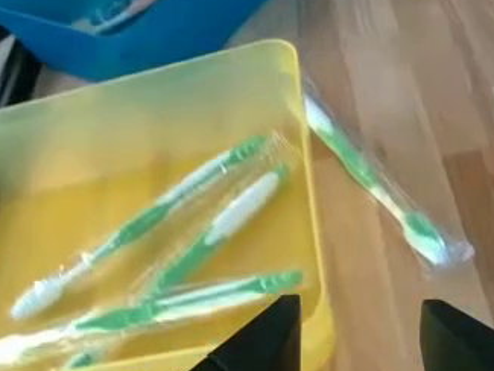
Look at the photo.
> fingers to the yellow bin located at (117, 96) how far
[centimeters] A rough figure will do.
~26cm
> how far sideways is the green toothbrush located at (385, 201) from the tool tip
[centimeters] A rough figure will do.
3cm right
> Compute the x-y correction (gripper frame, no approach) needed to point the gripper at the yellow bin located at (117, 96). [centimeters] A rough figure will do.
14cm left and 4cm up
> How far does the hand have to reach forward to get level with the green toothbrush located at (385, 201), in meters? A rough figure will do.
~0.18m
